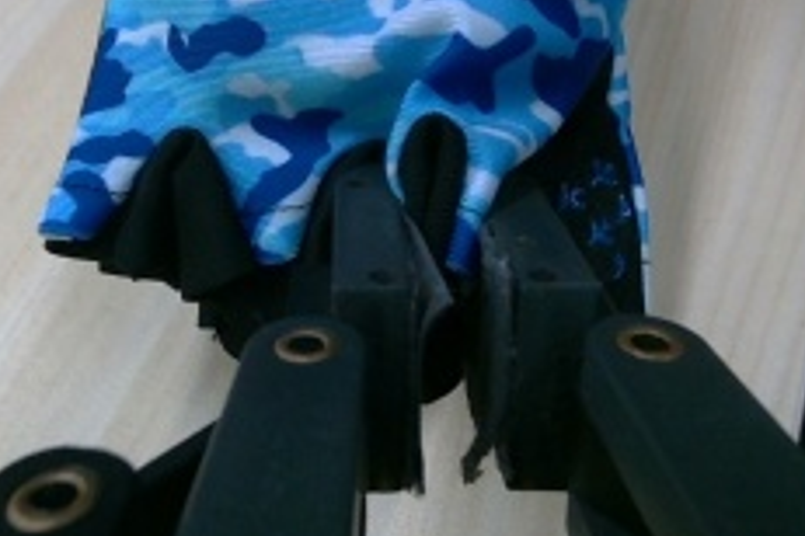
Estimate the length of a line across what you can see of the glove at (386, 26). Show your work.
Real size ≈ 6.6 cm
Edges: (102, 26), (618, 26)
Apparent size = 618 - 102 = 516 px
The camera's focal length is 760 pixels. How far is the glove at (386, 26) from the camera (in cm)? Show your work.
Depth = focal length × real size / apparent size = 760 × 6.6 / 516 = 9.7 cm
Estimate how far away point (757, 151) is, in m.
0.150
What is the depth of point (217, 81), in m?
0.094
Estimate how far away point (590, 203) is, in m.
0.096
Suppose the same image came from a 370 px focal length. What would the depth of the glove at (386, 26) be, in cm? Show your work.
Depth = focal length × real size / apparent size = 370 × 6.6 / 516 = 4.7 cm
